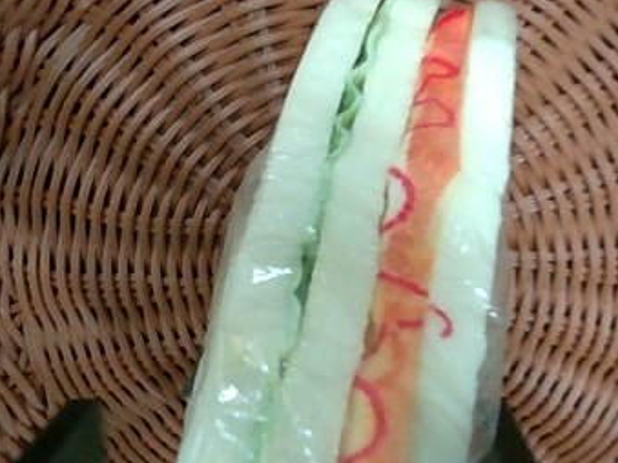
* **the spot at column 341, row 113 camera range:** 15.2 cm.
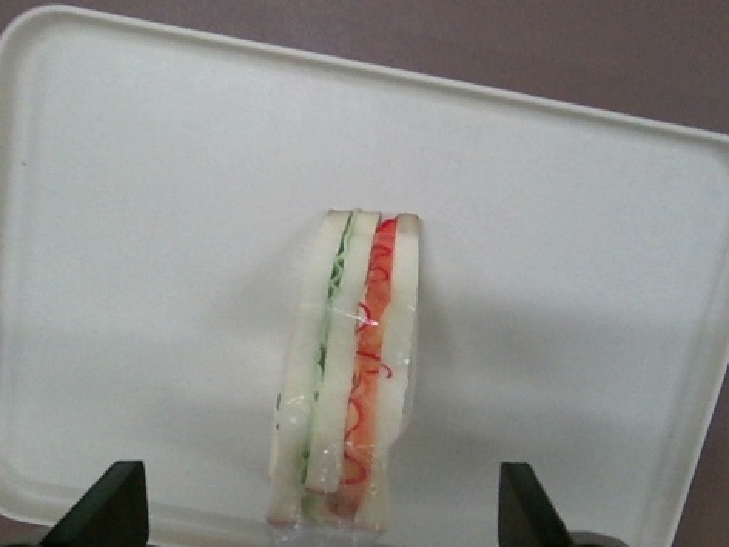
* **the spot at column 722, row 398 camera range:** 30.9 cm.
